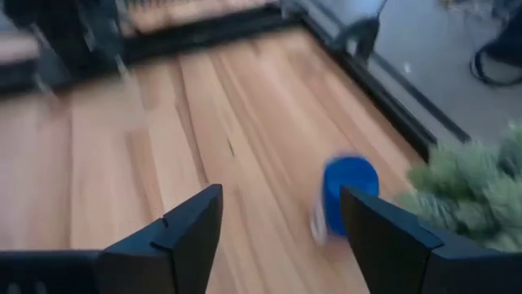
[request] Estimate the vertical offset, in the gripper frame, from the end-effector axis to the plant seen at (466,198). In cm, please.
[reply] down by 3.4 centimeters
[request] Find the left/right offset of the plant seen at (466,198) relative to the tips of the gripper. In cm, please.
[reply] right by 12.4 centimeters
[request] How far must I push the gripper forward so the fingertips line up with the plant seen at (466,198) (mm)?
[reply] about 52 millimeters
